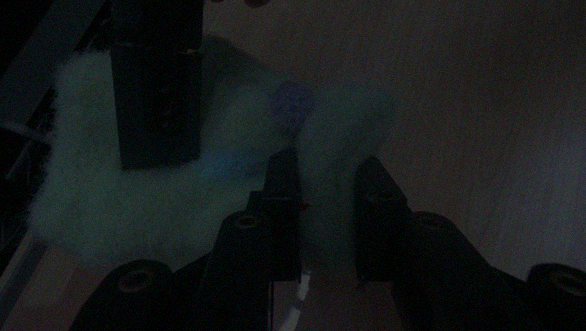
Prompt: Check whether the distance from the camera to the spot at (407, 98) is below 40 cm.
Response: Yes.

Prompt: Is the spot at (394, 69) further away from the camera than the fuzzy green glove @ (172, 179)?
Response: Yes.

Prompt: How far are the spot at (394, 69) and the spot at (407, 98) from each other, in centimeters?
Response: Just about 3.2 cm.

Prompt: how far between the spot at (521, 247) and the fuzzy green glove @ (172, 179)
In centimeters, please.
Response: Looks like 19.9 cm.

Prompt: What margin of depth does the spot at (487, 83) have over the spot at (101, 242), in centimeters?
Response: Roughly 12.9 cm.

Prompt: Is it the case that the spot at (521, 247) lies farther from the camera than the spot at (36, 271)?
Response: No.

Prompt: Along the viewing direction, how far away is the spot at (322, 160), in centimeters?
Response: The camera is 8.6 cm from the spot at (322, 160).

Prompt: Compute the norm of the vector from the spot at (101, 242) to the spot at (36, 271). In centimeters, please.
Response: Looks like 33.9 cm.

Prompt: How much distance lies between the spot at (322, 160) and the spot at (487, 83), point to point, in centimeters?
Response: About 20.1 cm apart.

